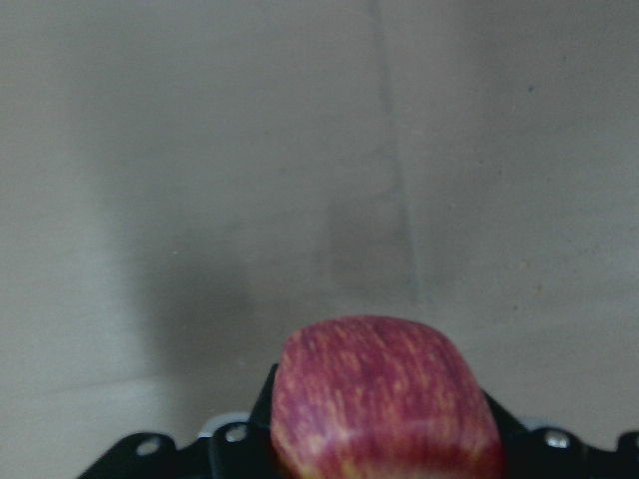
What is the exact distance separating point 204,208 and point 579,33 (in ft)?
0.613

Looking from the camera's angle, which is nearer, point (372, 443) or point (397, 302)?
point (372, 443)

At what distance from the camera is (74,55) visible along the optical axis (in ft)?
0.677

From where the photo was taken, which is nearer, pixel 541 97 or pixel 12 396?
pixel 541 97

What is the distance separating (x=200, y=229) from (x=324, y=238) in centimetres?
5.9

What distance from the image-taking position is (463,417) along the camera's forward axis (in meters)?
0.106

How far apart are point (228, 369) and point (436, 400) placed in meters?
0.152

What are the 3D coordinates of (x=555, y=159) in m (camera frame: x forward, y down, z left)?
(0.216, -0.037, -0.105)

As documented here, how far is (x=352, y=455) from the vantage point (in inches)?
3.85

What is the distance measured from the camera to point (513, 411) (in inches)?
9.43

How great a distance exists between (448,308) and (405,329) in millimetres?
113

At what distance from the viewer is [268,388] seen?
12.3 centimetres

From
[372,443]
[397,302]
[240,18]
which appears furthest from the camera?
[397,302]

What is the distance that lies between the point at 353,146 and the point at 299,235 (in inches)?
1.92

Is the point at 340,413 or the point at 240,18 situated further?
the point at 240,18

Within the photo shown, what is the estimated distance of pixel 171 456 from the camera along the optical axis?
0.101 meters

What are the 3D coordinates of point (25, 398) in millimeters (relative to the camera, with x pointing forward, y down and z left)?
(238, 82, 155)

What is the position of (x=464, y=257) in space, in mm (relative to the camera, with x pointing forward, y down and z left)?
(224, 9, -66)

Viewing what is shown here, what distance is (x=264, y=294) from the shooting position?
0.228 m

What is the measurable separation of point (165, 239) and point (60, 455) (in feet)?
0.431

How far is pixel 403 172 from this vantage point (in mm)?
216

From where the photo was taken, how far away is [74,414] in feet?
0.784

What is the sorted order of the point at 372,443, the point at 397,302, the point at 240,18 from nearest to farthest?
the point at 372,443 → the point at 240,18 → the point at 397,302
